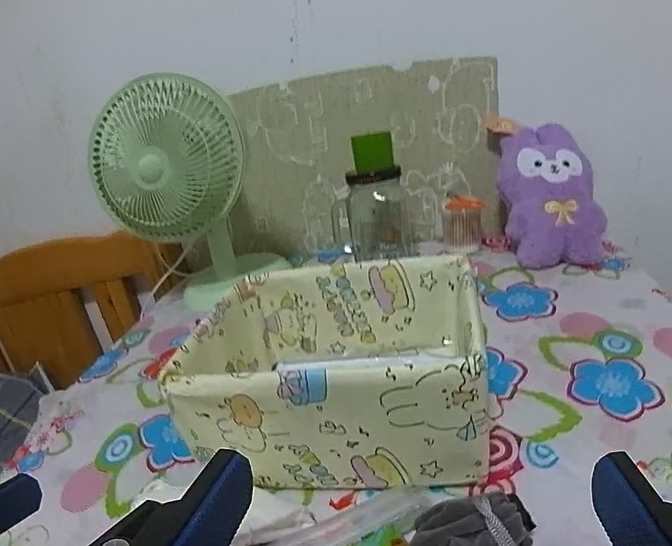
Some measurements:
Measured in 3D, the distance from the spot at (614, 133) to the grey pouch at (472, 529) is 0.64 m.
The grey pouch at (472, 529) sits 0.19 m from the camera.
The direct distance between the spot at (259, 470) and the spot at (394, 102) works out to 0.55 m.
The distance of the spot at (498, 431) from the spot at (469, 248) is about 0.37 m.
